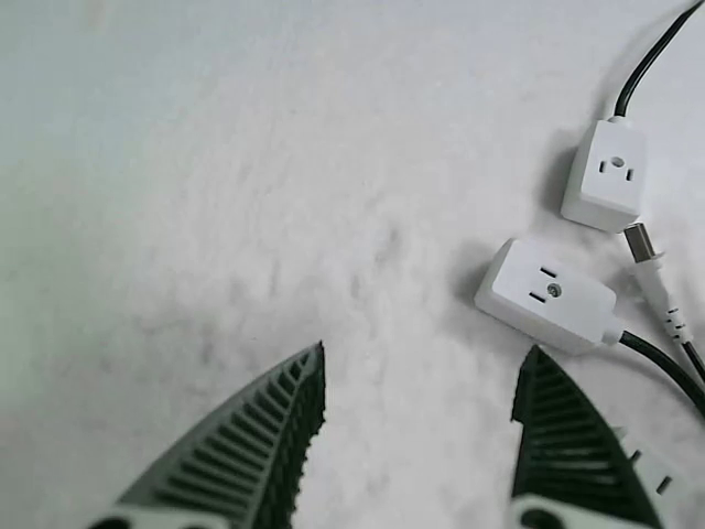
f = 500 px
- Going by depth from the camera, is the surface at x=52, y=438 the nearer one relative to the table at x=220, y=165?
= yes
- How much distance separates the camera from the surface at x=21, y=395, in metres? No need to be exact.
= 0.20
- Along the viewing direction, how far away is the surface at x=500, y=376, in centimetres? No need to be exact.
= 21
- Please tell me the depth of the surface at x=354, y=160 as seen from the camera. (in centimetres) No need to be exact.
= 25
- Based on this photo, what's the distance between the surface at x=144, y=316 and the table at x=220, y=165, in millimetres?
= 81
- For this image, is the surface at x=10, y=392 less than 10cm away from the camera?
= no
